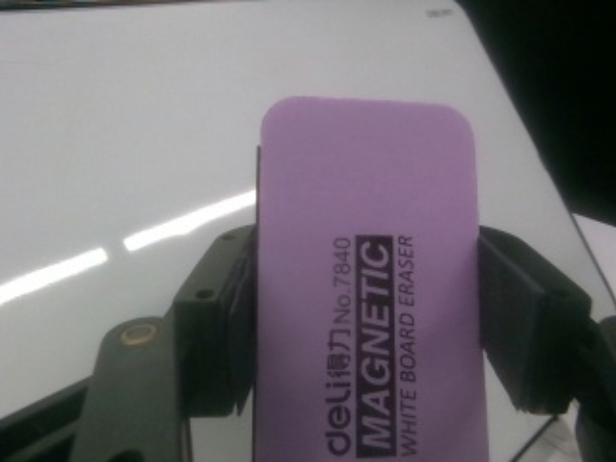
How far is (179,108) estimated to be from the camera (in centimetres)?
20.2

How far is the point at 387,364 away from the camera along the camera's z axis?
90mm

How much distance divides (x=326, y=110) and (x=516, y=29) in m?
0.366

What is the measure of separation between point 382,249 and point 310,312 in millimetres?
21

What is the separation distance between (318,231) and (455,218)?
0.031 metres

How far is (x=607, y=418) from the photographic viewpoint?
6.3 cm

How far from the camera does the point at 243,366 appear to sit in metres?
0.082

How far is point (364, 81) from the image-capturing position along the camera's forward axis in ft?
0.840

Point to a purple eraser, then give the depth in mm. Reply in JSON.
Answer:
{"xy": [368, 280], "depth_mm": 92}

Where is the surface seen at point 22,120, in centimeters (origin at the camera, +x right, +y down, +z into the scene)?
(-11.7, -4.5, 17.4)

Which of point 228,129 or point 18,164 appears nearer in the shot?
point 18,164

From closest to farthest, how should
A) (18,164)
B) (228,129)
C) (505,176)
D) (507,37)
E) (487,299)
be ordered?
(487,299) < (18,164) < (228,129) < (505,176) < (507,37)

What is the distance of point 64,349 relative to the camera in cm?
15.8

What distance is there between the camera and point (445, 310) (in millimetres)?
91

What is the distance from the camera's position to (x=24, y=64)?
18.0 cm

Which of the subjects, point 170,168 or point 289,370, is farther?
point 170,168

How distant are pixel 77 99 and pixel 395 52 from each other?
7.57 inches

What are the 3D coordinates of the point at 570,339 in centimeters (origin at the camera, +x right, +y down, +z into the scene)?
(4.5, 1.9, 7.0)
